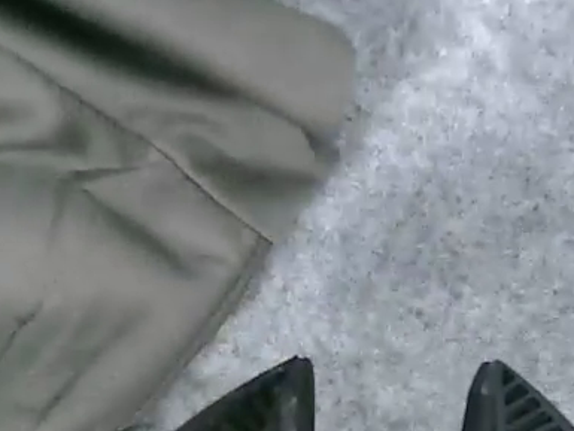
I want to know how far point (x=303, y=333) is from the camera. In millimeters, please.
153 mm.
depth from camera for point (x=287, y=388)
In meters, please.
0.120 m.
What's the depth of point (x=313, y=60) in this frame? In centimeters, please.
14.3 cm.
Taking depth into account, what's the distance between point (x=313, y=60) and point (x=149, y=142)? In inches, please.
1.5 in.
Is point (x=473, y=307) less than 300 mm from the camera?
Yes.
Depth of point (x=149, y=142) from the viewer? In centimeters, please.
14.5 cm.
